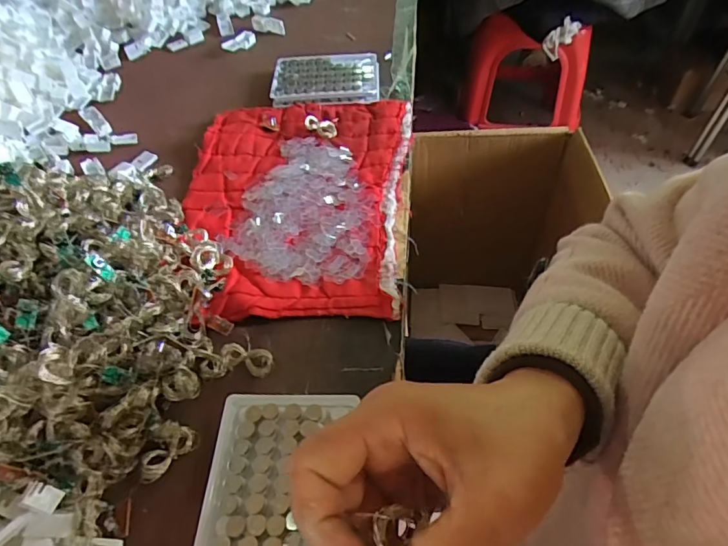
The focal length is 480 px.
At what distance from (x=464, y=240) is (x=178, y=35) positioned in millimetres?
721

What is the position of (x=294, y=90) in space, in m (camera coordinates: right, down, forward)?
(-0.085, -0.225, 0.588)

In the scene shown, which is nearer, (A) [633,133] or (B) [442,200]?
(B) [442,200]

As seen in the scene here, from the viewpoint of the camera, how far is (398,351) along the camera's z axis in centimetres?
37.3

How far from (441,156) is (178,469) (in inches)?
29.36

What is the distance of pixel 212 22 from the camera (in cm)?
75.6

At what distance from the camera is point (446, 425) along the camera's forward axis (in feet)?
0.588

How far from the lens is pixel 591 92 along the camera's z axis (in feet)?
5.880

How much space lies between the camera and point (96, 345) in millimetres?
322

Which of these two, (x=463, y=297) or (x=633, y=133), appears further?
(x=633, y=133)

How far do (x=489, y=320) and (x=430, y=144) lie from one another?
1.645 ft

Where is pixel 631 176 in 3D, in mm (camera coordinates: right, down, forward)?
(859, -309, 1539)

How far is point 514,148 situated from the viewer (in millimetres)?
910

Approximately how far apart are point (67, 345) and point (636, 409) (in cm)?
33.5

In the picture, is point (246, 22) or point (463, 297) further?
point (463, 297)

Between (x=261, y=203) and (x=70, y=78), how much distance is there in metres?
0.369

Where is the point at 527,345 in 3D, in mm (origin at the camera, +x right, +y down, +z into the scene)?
(81, 35, 235)

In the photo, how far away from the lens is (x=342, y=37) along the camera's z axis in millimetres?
705

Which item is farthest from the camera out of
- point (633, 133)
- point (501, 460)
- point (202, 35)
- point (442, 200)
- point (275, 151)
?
point (633, 133)

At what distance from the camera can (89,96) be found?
2.075 feet

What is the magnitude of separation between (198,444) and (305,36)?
62.1cm

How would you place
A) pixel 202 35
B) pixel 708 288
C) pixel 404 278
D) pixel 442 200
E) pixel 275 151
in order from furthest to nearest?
pixel 442 200
pixel 202 35
pixel 275 151
pixel 404 278
pixel 708 288

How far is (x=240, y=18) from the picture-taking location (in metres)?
0.773
